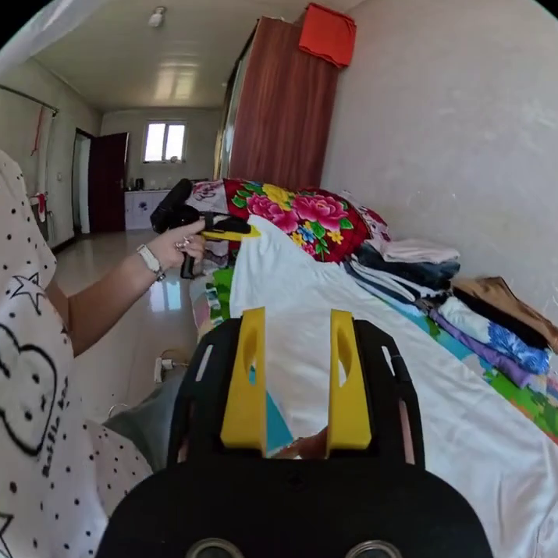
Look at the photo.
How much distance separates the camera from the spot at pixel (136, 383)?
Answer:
106.2 centimeters
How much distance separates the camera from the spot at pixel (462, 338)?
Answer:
58.9 centimeters
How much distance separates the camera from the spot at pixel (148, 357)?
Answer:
125.6 centimeters
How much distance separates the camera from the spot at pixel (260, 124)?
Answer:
151.3 centimeters
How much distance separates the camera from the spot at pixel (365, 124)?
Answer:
139.8 centimeters
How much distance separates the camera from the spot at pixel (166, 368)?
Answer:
110.6 centimeters
